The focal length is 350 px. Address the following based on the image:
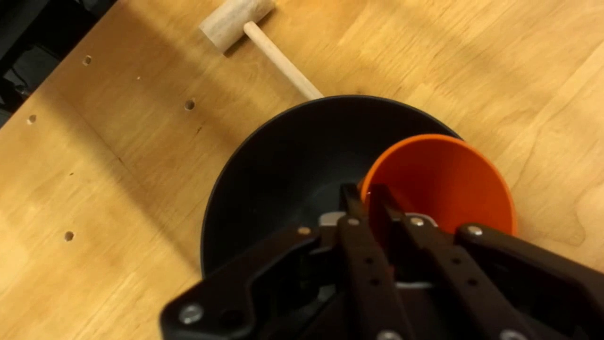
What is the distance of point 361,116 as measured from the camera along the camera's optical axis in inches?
8.48

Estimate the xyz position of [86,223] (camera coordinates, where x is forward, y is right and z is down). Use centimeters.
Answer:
(30.9, -19.3, 4.6)

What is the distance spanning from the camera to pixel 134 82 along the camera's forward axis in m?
0.330

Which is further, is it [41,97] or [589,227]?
[41,97]

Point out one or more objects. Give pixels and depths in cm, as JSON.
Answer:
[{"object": "cup", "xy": [455, 177], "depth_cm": 18.4}, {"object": "bowl", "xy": [278, 175], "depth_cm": 24.4}]

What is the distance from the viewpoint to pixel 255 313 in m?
0.087

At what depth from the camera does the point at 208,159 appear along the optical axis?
0.295 metres

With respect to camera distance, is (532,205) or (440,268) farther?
(532,205)

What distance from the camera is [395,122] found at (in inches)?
8.18

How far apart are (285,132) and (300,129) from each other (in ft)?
0.033

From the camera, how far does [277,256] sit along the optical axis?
105 millimetres

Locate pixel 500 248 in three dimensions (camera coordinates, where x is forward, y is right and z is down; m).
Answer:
(0.110, 0.063, 0.024)

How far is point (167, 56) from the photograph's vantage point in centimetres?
32.8

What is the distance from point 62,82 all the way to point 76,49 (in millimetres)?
38

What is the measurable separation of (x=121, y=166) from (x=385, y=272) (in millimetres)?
290

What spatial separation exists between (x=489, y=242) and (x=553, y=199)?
0.504ft

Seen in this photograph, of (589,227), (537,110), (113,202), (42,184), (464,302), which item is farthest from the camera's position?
(42,184)

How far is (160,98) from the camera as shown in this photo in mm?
320
